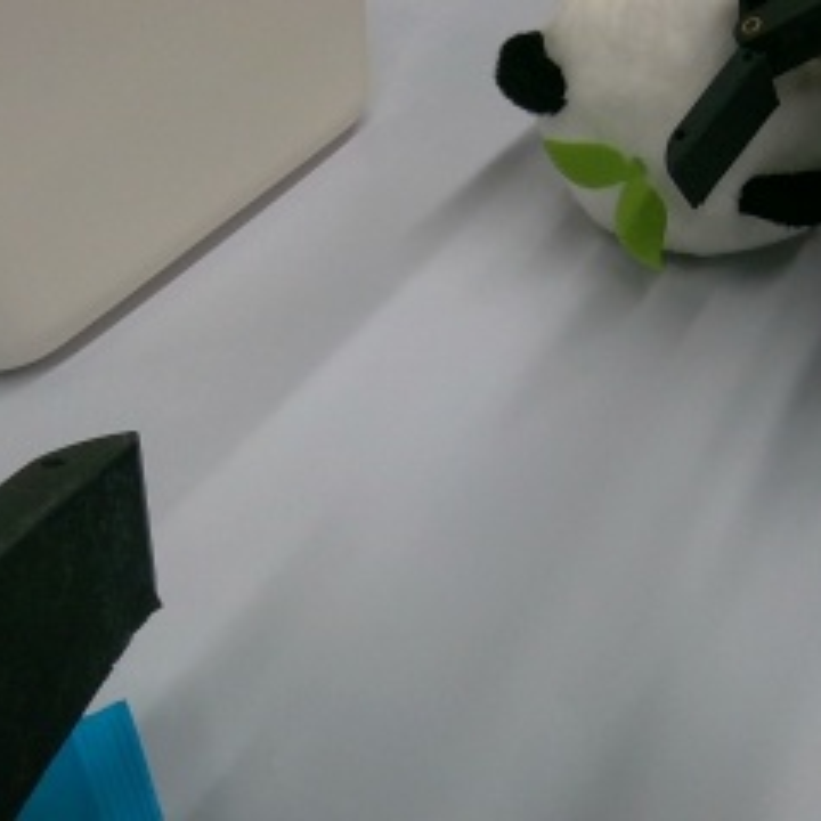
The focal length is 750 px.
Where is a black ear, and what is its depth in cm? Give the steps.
Position in the image: (531, 76)
Opposite edges: (501, 90), (556, 63)
Apparent size = sqrt((556 - 501)^2 + (90 - 63)^2) = 61 px
Physical size: about 2.1 cm
Distance = focal length * physical size / apparent size = 750 * 2.1 / 61 = 25.8 cm
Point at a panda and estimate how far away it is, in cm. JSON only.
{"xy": [610, 70], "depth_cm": 24.2}
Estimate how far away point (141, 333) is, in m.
0.285
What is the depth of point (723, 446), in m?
0.239
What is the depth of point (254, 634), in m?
0.203
